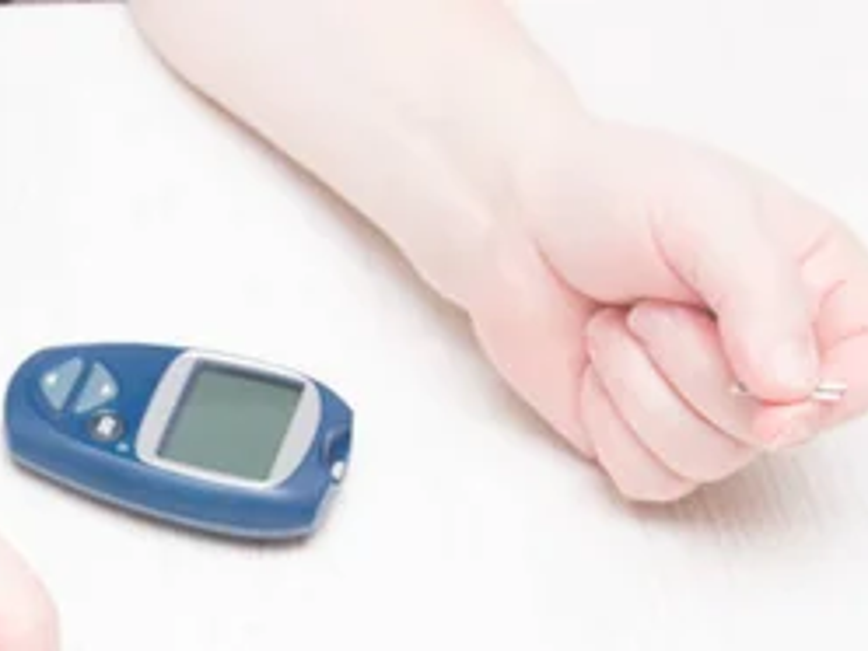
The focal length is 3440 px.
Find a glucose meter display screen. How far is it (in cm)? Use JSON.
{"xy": [232, 421], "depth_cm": 87.3}
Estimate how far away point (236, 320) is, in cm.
92.2
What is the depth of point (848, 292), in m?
0.850
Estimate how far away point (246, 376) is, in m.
0.886
